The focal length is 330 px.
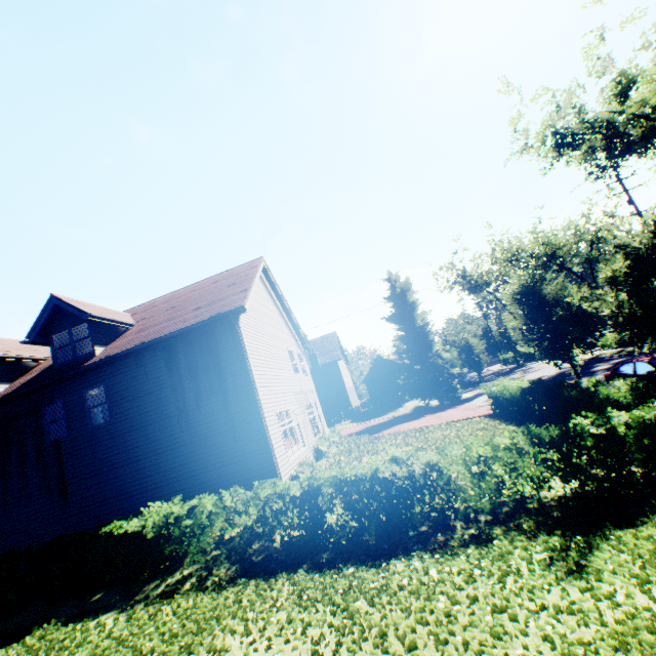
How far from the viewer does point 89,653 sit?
17.9ft

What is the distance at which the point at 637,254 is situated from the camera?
980 centimetres

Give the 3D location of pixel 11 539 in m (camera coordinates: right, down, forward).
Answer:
(-12.49, 8.36, 12.95)

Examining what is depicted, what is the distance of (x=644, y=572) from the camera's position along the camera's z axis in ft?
14.5

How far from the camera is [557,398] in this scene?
40.1 feet

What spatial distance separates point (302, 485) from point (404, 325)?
27.9 metres

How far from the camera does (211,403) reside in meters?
12.5

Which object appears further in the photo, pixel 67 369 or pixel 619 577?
pixel 67 369

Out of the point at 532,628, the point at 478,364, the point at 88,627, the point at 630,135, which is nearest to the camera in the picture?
the point at 532,628

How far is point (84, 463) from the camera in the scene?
42.5 ft

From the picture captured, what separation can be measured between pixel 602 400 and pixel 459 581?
25.5 feet

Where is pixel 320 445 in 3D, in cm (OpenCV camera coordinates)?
(-39, 596, 1666)

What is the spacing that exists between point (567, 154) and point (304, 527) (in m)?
32.4

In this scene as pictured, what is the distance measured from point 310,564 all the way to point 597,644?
4698 mm

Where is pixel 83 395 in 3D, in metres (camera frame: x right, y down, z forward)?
(-10.04, 2.76, 13.47)

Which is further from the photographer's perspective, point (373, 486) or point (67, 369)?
point (67, 369)

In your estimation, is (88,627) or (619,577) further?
(88,627)

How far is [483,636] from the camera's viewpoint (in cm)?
399

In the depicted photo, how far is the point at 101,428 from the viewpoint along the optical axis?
1308cm

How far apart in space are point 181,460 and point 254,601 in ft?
25.6

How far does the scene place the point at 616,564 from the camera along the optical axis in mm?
4695

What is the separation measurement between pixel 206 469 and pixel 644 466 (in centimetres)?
1287

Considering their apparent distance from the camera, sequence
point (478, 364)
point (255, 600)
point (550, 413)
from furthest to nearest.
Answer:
1. point (478, 364)
2. point (550, 413)
3. point (255, 600)
